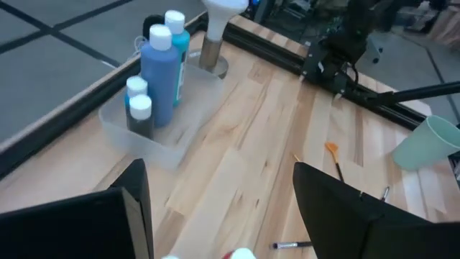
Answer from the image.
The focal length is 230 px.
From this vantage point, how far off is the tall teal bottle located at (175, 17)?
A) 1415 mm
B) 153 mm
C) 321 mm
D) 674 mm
C

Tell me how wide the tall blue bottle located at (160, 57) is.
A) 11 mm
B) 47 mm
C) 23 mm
B

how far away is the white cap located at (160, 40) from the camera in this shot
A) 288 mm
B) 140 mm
A

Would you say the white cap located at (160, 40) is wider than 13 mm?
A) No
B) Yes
B

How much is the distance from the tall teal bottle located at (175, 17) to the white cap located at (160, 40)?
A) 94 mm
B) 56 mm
B

